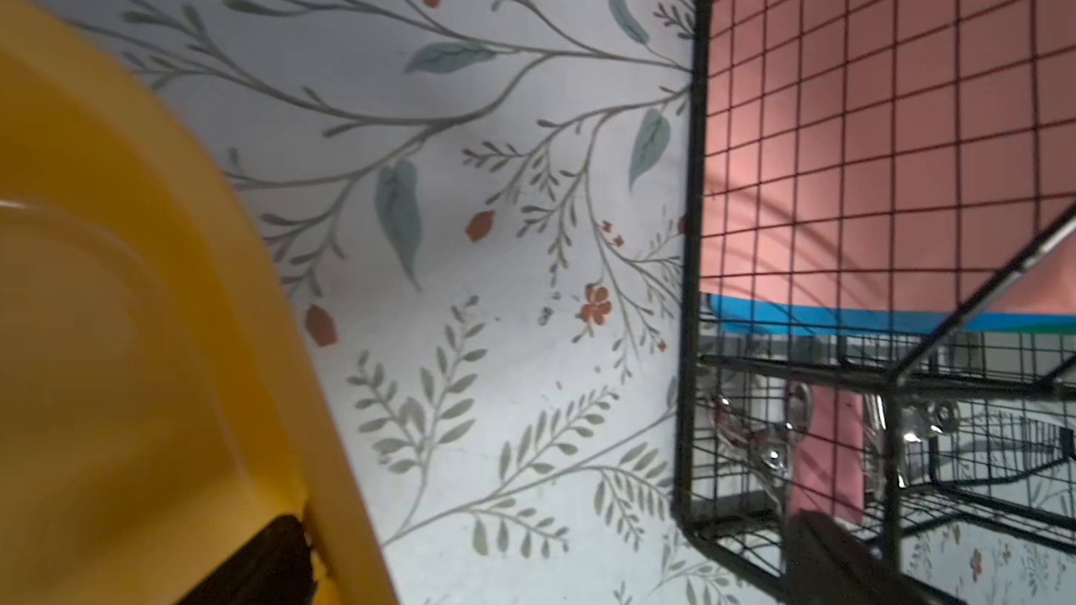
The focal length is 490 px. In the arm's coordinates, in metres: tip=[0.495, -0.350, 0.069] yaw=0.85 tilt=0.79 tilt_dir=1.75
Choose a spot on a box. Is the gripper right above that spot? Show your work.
Box: pixel (28, 274)
Spot straight below the gripper: (451, 473)
Error right in the image ≈ -0.088 m
Error up in the image ≈ 0.048 m
Image right, in the arm's axes = (cos(yaw), sin(yaw)) = (cos(0.85), sin(0.85)) = (0.660, 0.751)
Image up, in the arm's axes = (-sin(yaw), cos(yaw)) = (-0.751, 0.660)
Move = error right × image right + error up × image up = -0.088 × (0.660, 0.751) + 0.048 × (-0.751, 0.660) = (-0.094, -0.034) m
Target = tip + move = (0.495, -0.350) + (-0.094, -0.034) = (0.401, -0.384) m
Length of the move = √((-0.094)² + (-0.034)²) = 0.100 m
Lined up (within 0.02 m)? 0.100 ≥ 0.02, so no
